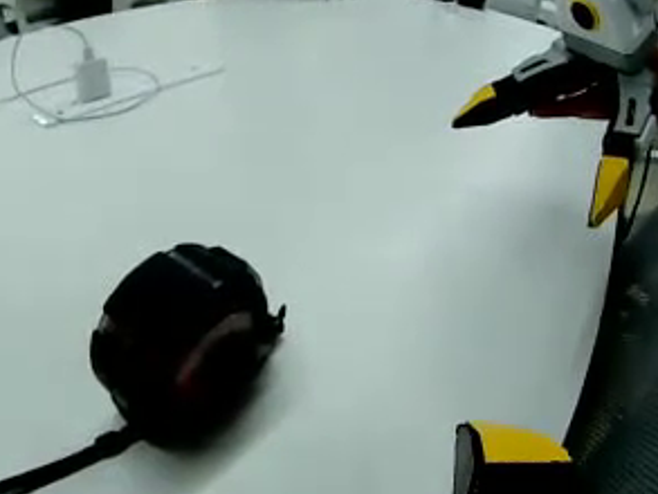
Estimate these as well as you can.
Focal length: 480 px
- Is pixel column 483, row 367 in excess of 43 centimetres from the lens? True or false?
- false
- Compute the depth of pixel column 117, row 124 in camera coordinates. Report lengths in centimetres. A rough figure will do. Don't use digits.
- fifty centimetres
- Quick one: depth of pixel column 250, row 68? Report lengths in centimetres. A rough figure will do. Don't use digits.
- seventy-two centimetres
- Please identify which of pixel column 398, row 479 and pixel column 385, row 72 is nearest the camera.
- pixel column 398, row 479
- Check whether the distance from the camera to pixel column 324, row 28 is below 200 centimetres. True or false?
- true
